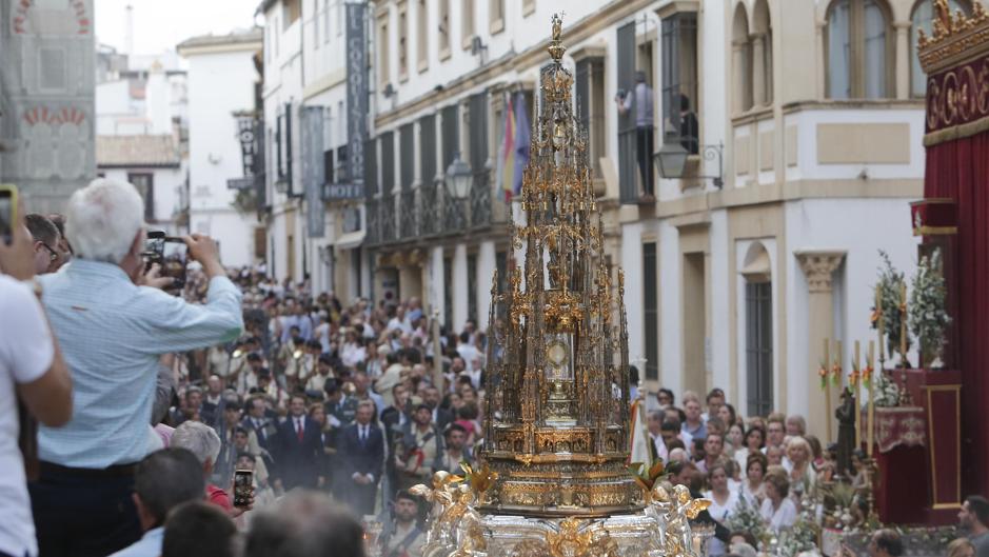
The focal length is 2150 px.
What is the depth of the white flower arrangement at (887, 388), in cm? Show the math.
Endpoints: (884, 370), (884, 407)
Actual size ≈ 30.1 cm
Apparent size = 407 - 370 = 37 px
Depth = focal length * actual size / apparent size = 2150 * 30.1 / 37 = 1749.1 cm
